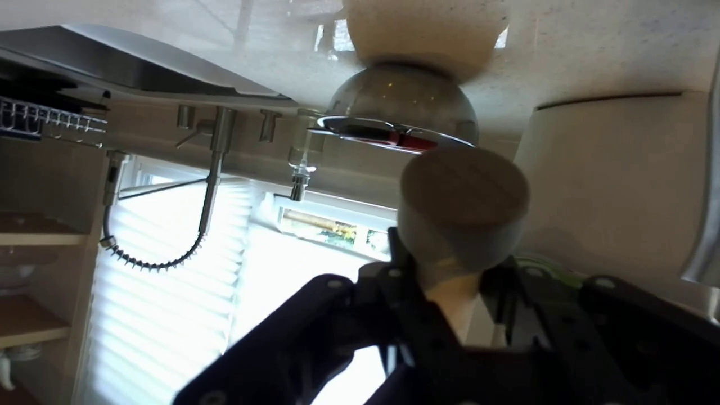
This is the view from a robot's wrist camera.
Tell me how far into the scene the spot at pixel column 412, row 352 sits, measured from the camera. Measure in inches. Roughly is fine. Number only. 3
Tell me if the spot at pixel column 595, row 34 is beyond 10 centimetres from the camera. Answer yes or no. Yes
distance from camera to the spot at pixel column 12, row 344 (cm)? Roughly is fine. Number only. 133
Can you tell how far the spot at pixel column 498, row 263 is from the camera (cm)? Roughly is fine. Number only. 12
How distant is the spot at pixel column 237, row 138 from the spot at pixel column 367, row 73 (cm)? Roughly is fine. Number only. 74
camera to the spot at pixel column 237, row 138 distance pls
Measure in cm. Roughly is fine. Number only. 111
